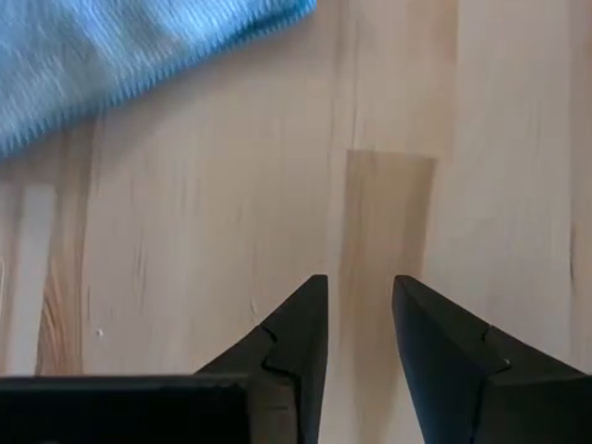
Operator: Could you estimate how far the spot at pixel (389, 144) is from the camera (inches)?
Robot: From the viewpoint of this photo, the spot at pixel (389, 144) is 5.3 inches away.
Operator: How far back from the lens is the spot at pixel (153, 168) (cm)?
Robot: The spot at pixel (153, 168) is at a depth of 13.5 centimeters.
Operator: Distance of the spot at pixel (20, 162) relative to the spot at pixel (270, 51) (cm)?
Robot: The 3D distance between the spot at pixel (270, 51) and the spot at pixel (20, 162) comes to 8.9 centimeters.
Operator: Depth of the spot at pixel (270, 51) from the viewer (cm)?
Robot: Looking through the camera, the spot at pixel (270, 51) is about 13.8 centimeters away.
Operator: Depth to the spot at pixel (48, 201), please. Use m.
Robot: The camera sees the spot at pixel (48, 201) at a depth of 0.134 meters.
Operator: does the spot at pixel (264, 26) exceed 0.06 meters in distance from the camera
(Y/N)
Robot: Y.
